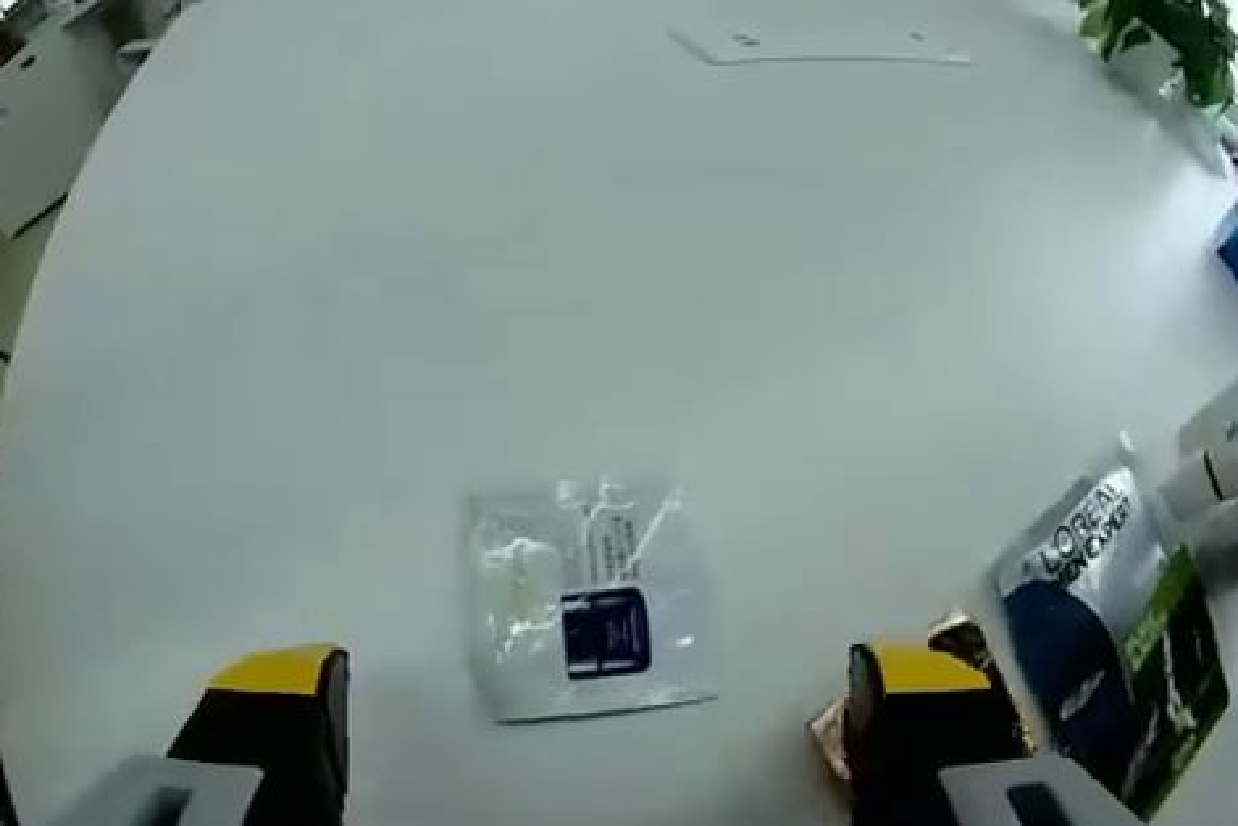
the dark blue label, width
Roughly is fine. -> ~2 cm
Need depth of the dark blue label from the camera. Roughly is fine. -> ~14 cm
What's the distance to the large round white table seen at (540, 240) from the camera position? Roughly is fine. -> ~20 cm
